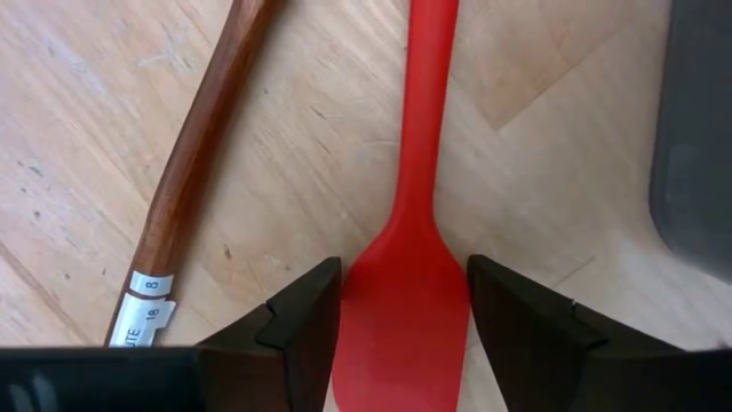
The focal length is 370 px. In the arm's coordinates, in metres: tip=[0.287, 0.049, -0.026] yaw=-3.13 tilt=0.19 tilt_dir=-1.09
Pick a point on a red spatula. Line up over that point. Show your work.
Red spatula: at (403, 285)
Where the gripper would land: (403, 272)
Error right in the image ≈ 0.000 m
Error up in the image ≈ -0.001 m
Image right, in the arm's axes = (cos(yaw), sin(yaw)) = (cos(-3.13), sin(-3.13)) = (-1.000, -0.012)
Image up, in the arm's axes = (-sin(yaw), cos(yaw)) = (0.012, -1.000)
Move = error right · image right + error up · image up = 0.000 · (-1.000, -0.012) + (-0.001) · (0.012, -1.000) = (0.000, 0.001) m
Goal = tip + move = (0.287, 0.049) + (0.000, 0.001) = (0.287, 0.050) m
Distance to move = √(0.000² + 0.001²) = 0.001 m
Lined up already (within 0.02 m)? 0.001 < 0.02, so yes
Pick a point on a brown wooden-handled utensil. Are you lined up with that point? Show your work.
Brown wooden-handled utensil: at (188, 172)
Where the gripper would land: (403, 272)
Error right in the image ≈ -0.055 m
Error up in the image ≈ 0.030 m
Image right, in the arm's axes = (cos(yaw), sin(yaw)) = (cos(-3.13), sin(-3.13)) = (-1.000, -0.012)
Image up, in the arm's axes = (-sin(yaw), cos(yaw)) = (0.012, -1.000)
Move = error right · image right + error up · image up = -0.055 · (-1.000, -0.012) + 0.030 · (0.012, -1.000) = (0.055, -0.029) m
Goal = tip + move = (0.287, 0.049) + (0.055, -0.029) = (0.342, 0.020) m
Distance to move = √(0.055² + (-0.029)²) = 0.062 m
Lined up (within 0.02 m)? 0.062 ≥ 0.02, so no
